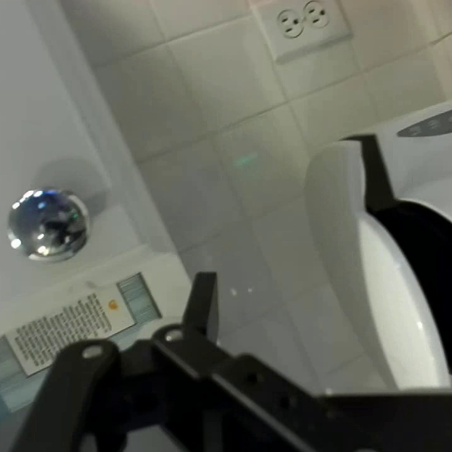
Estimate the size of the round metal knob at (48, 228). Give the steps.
Physical span ≈ 2.9 cm
Opposite edges: (48, 189), (48, 261)
Span in the image = 261 - 189 = 72 px
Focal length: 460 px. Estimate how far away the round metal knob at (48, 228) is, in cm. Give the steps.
Depth = focal length × physical span / span in the image = 460 × 2.9 / 72 = 18.5 cm
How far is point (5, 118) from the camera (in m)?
0.197
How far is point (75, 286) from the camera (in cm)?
20.5
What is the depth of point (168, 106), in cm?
52.3
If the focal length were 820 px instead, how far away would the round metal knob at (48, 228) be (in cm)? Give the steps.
Depth = focal length × physical span / span in the image = 820 × 2.9 / 72 = 33.0 cm
